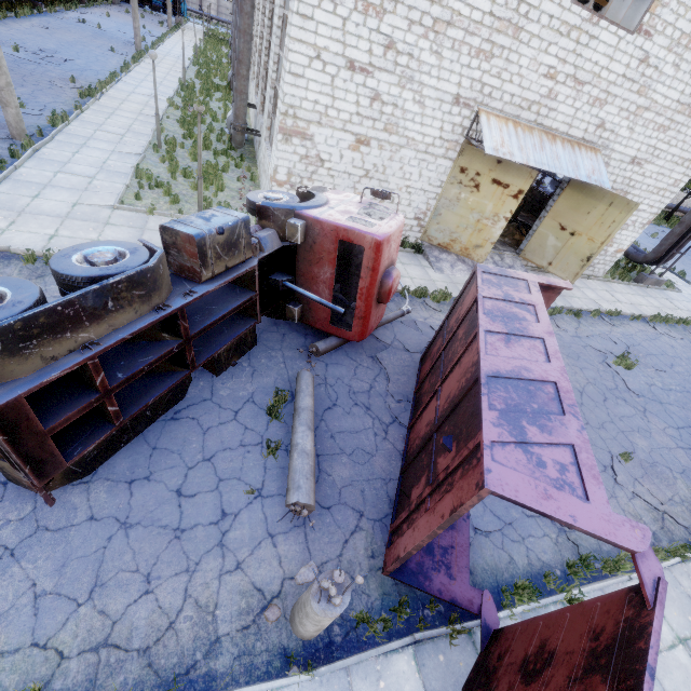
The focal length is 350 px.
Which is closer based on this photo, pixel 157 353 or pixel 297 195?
pixel 157 353

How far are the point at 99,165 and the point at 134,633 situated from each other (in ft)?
48.6

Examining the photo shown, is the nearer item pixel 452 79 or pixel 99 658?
pixel 99 658

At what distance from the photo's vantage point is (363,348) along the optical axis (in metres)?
9.41

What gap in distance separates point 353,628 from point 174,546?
9.32 ft

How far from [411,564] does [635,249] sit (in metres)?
24.1

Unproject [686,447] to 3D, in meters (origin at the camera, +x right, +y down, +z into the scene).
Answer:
(10.00, 2.99, 10.14)

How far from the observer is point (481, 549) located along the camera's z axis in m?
6.27

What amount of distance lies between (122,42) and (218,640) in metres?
43.2

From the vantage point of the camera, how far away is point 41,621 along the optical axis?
4.16 m

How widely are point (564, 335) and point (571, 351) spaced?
97 centimetres

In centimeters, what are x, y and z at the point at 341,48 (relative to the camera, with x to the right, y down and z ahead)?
(-11, -847, 984)

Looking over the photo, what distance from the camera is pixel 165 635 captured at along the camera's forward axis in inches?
172

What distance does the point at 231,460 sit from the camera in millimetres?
6195

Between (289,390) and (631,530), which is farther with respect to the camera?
(289,390)

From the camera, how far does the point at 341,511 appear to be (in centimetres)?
608

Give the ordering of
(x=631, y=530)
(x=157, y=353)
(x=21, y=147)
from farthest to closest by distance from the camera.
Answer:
1. (x=21, y=147)
2. (x=157, y=353)
3. (x=631, y=530)

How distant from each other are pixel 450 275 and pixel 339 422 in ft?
30.4

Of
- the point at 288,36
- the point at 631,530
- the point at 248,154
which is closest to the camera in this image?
the point at 631,530

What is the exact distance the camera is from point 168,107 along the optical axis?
20234mm

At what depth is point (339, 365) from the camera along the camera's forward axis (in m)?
8.68

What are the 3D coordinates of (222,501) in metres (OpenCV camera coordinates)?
(-2.01, 2.56, 5.67)

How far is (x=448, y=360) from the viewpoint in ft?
22.5
